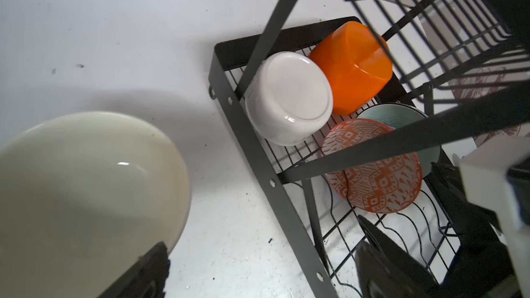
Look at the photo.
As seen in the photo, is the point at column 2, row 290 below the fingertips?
yes
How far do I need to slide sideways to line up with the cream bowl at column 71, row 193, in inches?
5.6 in left
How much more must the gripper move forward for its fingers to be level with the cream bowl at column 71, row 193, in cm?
5.8 cm
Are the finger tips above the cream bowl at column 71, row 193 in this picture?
no
